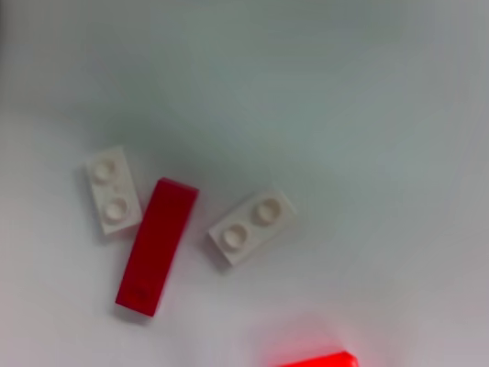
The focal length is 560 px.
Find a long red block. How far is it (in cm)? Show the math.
Position in the image: (156, 247)
Edge pixels: (132, 311), (178, 182)
Size in the image = sqrt((178 - 132)^2 + (311 - 182)^2) = 137 px
Actual size ≈ 4.9 cm
Depth = focal length * actual size / size in the image = 560 * 4.9 / 137 = 20.0 cm
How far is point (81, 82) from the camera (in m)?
0.23
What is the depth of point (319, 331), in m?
0.20
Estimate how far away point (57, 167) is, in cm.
22.3
